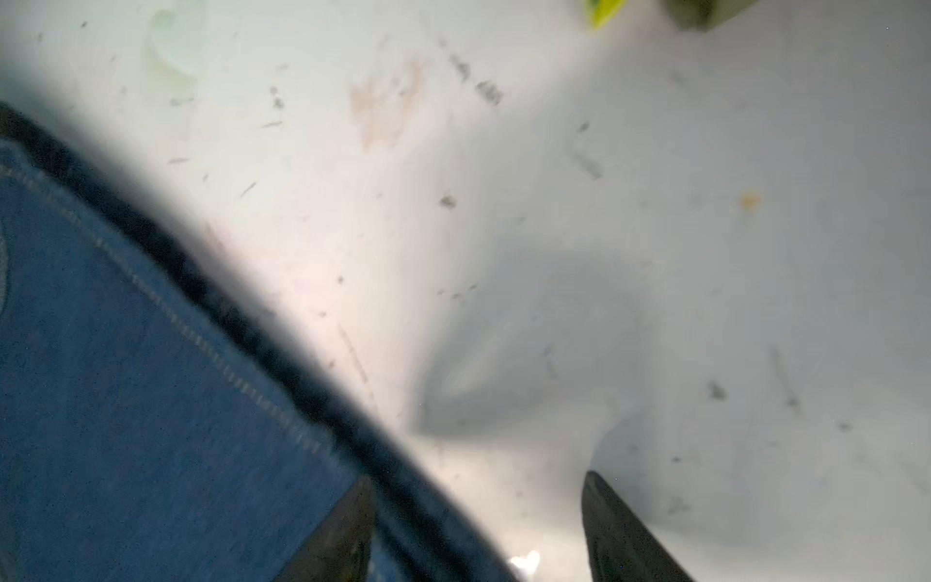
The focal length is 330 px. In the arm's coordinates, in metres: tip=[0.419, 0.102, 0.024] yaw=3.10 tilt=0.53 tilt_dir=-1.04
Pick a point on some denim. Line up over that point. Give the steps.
Denim: pixel (182, 451)
Spot straight below the gripper: (479, 466)
Offset right in the image ≈ -0.119 m
Offset up in the image ≈ -0.008 m (measured parallel to the ground, though from here the point appears above the landing spot)
Image right, in the arm's axes = (cos(yaw), sin(yaw)) = (cos(3.10), sin(3.10)) = (-0.999, 0.042)
Image up, in the arm's axes = (-sin(yaw), cos(yaw)) = (-0.042, -0.999)
Move = offset right × image right + offset up × image up = -0.119 × (-0.999, 0.042) + (-0.008) × (-0.042, -0.999) = (0.119, 0.003) m
New position = tip + move = (0.419, 0.102) + (0.119, 0.003) = (0.538, 0.105) m
Length of the move = √(0.119² + 0.003²) = 0.119 m
Already lined up (within 0.02 m)? 0.119 ≥ 0.02, so no
